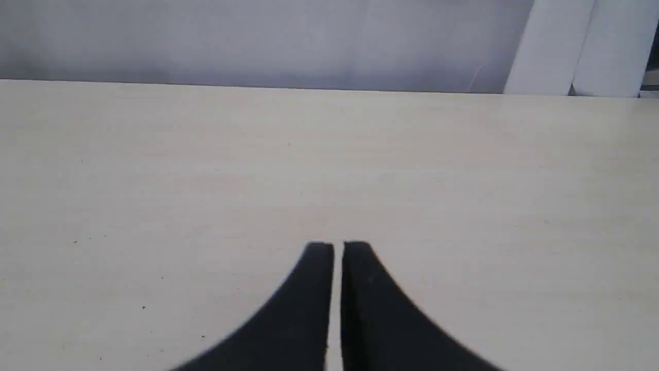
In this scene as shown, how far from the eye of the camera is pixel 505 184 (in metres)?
0.49

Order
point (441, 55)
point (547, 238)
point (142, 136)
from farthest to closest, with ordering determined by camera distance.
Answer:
point (441, 55)
point (142, 136)
point (547, 238)

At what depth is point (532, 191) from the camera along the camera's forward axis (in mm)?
483

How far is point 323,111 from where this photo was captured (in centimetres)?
62.9

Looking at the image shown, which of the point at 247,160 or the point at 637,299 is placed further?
the point at 247,160

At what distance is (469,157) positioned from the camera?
0.54 meters

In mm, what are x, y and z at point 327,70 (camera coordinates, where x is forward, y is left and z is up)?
(706, 3, 159)

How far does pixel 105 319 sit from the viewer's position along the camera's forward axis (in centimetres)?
32.1

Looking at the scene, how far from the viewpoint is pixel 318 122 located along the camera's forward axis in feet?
1.95

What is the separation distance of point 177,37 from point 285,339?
0.68 meters

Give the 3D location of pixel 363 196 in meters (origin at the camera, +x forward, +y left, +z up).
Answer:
(0.461, -0.033, -0.022)

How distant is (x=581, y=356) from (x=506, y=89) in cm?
48.2

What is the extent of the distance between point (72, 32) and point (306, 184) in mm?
450

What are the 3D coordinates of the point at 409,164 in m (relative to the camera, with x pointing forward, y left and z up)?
(0.518, -0.090, 0.011)

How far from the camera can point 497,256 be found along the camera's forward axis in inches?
15.57

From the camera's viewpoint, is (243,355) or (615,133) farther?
(615,133)

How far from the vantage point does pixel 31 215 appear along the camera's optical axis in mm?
413

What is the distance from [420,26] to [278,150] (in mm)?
301

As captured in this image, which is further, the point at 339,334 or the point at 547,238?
the point at 547,238

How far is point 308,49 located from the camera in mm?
687

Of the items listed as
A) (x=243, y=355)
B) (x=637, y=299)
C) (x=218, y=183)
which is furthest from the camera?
(x=218, y=183)

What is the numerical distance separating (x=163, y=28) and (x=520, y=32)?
0.52 meters

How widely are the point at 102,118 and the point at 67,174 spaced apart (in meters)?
0.13
